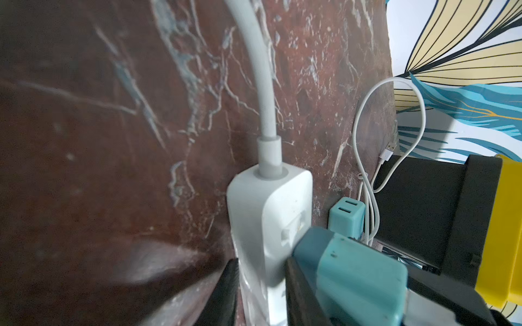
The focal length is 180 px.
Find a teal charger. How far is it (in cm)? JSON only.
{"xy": [347, 212], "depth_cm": 18.5}
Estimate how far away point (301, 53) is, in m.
0.110
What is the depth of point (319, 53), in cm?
12.3
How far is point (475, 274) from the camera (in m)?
0.216
